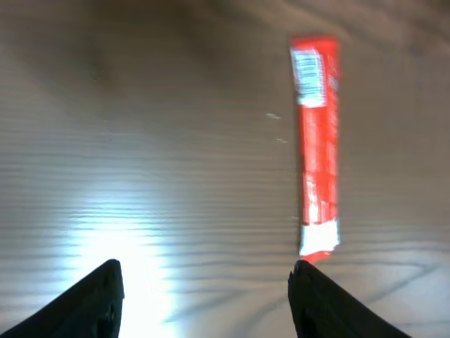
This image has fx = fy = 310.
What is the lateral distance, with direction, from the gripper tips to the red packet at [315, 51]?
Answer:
Roughly 72 mm right for the red packet.
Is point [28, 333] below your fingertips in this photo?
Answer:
Yes.
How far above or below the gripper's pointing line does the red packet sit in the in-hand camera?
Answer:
Moving 55 mm up aligns it.
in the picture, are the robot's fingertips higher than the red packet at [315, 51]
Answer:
No.
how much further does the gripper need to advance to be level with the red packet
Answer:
138 mm in the pointing direction.
